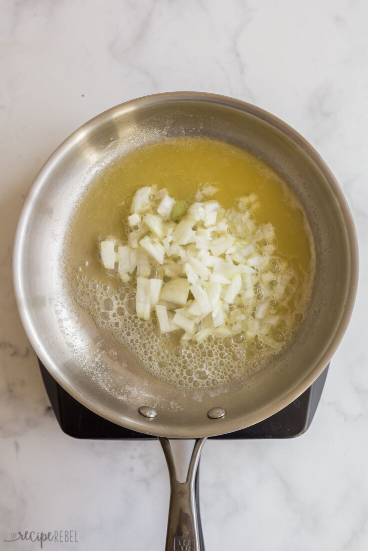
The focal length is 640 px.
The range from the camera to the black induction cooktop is 54.2 cm.
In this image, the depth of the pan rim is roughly 51.5 cm.
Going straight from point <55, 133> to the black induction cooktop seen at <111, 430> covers 27.0 cm.
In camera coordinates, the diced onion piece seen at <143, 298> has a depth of 55.1 cm.
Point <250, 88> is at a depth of 58.5 cm.
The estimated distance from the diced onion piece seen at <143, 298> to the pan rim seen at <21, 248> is 11.0 cm.
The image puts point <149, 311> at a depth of 55.2 cm.
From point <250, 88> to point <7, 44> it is 22.7 cm.
